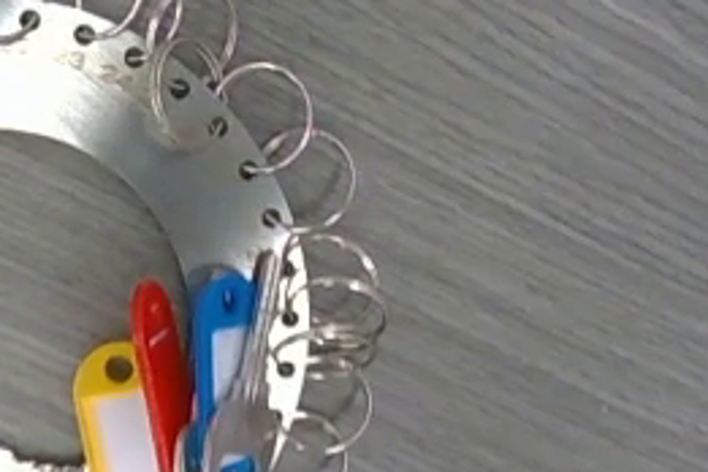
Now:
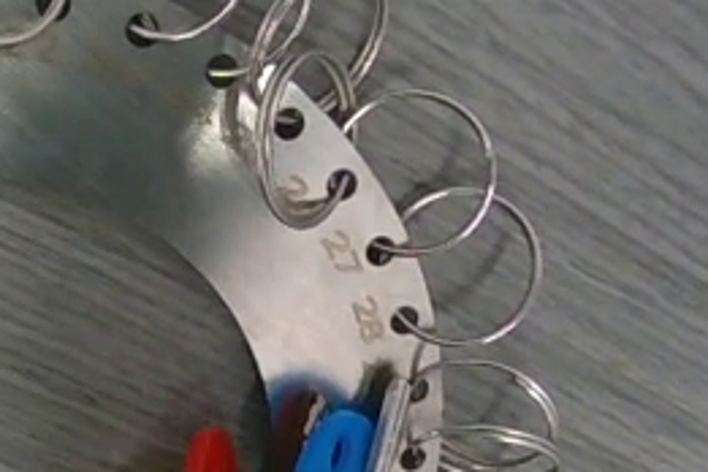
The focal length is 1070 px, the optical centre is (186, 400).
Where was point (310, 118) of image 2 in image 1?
[193, 85]
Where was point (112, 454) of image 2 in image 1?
[83, 321]
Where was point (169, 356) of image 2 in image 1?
[116, 250]
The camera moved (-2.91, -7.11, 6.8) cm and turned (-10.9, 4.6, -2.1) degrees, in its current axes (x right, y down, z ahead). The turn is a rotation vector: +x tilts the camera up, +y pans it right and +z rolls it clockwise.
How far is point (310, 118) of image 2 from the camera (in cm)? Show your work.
Match in image 1: (193, 85)
Lens distortion: small
Corrected for the turn = (193, 85) rotated by (10.9, -4.6, 2.1) degrees = (120, -155)
Parallax in y = -155 - 118 = -273 px
Pixels from centre = -155 - 400 = -555 px
Depth = (focal length * move down - pixels from centre * move ahead) / parallax = (1070 * (-7.11) - (-555) * 6.8) / (-273) = (-7607.7 - (-3774)) / (-273) = -3833.7 / (-273) = 14.0 cm
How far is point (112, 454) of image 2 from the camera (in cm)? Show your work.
Match in image 1: (83, 321)
Lens distortion: small
Corrected for the turn = (83, 321) rotated by (10.9, -4.6, 2.1) degrees = (-3, 103)
Parallax in y = 103 - 454 = -351 px
Pixels from centre = 103 - 400 = -297 px
Depth = (focal length * move down - pixels from centre * move ahead) / parallax = (1070 * (-7.11) - (-297) * 6.8) / (-351) = (-7607.7 - (-2019.6)) / (-351) = -5588.1 / (-351) = 15.9 cm
